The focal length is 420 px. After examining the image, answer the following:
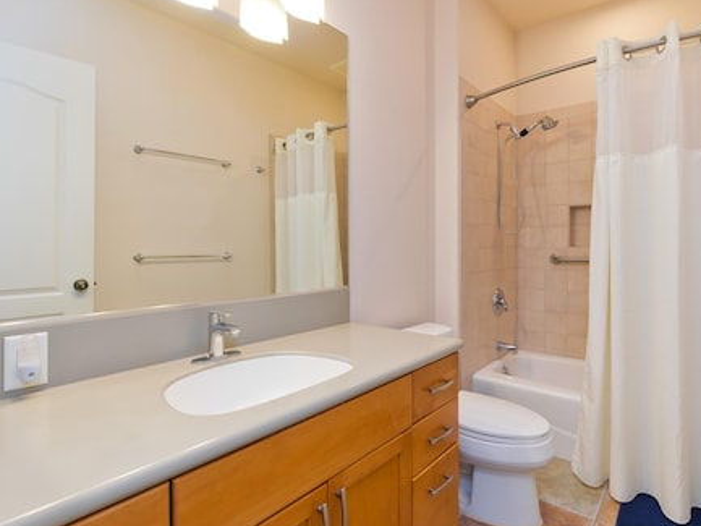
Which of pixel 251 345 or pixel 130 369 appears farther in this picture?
pixel 251 345

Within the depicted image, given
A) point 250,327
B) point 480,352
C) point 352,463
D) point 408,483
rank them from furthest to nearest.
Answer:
point 480,352 → point 250,327 → point 408,483 → point 352,463

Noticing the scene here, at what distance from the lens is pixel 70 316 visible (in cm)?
107

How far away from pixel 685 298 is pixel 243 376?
1.69 metres

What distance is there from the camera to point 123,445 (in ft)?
2.40

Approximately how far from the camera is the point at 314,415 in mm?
917

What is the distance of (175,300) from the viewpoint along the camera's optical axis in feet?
4.13

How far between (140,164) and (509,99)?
229 cm

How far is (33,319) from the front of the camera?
3.36 feet

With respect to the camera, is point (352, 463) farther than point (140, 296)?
No

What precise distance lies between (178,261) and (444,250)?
1328mm

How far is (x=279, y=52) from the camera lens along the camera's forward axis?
5.00 feet

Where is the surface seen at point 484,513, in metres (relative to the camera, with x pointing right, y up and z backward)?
(0.55, -1.01, -1.69)

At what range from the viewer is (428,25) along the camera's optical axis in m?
2.16

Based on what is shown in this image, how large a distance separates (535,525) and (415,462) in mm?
798

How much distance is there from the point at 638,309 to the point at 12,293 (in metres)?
2.11

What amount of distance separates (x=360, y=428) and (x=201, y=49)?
1.20 m

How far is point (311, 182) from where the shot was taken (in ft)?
5.36

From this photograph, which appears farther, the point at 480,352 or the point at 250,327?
the point at 480,352

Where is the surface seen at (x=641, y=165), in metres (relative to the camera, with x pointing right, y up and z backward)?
(1.26, 0.42, -1.70)

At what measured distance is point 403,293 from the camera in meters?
2.01

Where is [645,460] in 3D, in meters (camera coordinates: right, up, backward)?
(1.26, -0.84, -1.71)

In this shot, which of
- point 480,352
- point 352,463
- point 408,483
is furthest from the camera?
point 480,352
